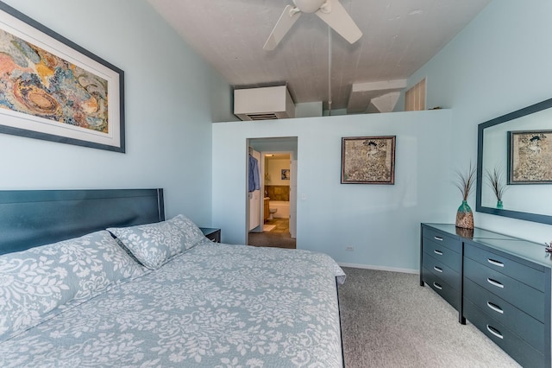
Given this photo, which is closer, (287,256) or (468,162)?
(287,256)

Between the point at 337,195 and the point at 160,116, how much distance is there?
2527mm

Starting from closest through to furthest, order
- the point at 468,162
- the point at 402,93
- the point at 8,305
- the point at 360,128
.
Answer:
the point at 8,305 < the point at 468,162 < the point at 360,128 < the point at 402,93

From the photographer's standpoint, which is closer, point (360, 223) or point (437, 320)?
point (437, 320)

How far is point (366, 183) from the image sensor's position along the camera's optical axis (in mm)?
3221

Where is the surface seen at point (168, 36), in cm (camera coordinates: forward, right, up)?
(260, -124, 169)

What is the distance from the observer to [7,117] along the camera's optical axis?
130 cm

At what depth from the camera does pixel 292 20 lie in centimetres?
198

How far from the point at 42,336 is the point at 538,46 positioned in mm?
3537

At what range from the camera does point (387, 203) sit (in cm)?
319

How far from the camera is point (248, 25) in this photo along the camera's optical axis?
2553 millimetres

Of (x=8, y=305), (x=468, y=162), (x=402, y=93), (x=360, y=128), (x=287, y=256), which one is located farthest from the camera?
(x=402, y=93)

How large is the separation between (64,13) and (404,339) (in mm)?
3462

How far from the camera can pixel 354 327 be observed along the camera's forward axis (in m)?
1.91

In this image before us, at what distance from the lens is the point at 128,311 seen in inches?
42.1

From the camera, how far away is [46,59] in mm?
1463

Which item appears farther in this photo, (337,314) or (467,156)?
(467,156)

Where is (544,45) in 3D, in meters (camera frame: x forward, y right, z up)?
(1.72, 2.05, 1.06)

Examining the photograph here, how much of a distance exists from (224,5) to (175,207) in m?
2.26

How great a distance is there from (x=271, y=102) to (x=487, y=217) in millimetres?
3262

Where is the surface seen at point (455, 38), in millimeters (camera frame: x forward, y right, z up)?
(2713, 2162, 1747)

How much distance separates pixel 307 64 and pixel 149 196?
2.82m

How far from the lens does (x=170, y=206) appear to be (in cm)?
268
